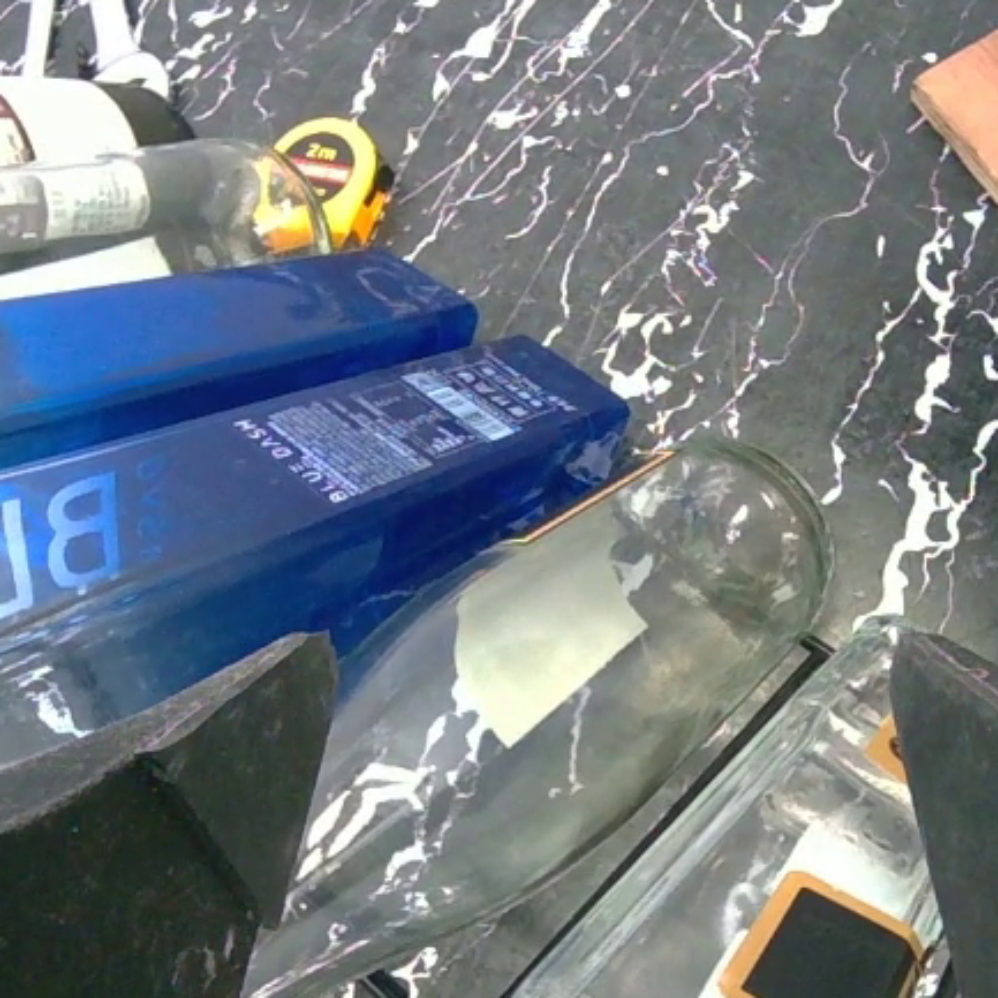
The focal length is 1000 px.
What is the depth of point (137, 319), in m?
0.303
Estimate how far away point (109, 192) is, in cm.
40.8
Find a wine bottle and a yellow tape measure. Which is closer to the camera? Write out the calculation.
Wine bottle: at (563, 664), depth ≈ 25.4 cm
Yellow tape measure: at (326, 146), depth ≈ 45.7 cm
Comparison: 25.4 < 45.7
Closer to the camera: wine bottle
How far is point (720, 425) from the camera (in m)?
0.402
